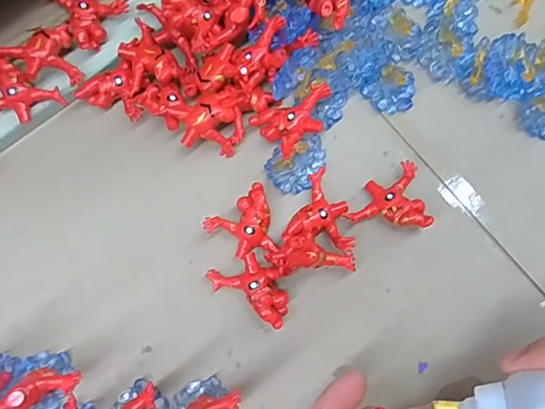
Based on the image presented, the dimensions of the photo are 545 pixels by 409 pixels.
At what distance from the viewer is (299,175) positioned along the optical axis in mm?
304

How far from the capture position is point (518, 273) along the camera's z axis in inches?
11.24

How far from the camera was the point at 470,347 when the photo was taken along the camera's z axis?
0.913ft

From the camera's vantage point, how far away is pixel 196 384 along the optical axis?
0.28 m

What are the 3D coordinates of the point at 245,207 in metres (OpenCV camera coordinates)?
(-0.015, 0.002, 0.294)

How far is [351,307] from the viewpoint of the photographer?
0.944 ft

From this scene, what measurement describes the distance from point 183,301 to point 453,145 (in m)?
0.18

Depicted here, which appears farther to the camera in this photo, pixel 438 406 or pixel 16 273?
pixel 16 273

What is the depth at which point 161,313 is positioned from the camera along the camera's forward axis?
0.30m

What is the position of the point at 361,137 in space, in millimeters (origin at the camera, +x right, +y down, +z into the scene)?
(54, -41, 312)

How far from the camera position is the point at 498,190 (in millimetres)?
298

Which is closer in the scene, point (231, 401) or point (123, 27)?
point (231, 401)

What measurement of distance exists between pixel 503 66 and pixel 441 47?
0.04 meters

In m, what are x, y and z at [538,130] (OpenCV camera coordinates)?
(0.158, -0.044, 0.302)

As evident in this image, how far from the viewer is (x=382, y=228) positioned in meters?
0.30

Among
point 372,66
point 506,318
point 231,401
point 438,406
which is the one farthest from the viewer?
point 372,66

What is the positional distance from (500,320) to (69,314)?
0.791ft

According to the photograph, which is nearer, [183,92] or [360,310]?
[360,310]

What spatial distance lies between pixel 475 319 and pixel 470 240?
44 millimetres

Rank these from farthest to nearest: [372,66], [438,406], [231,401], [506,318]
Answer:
[372,66] → [506,318] → [231,401] → [438,406]

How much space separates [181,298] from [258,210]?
6.7 centimetres

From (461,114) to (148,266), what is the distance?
8.12 inches

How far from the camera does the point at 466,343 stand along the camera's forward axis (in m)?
0.28
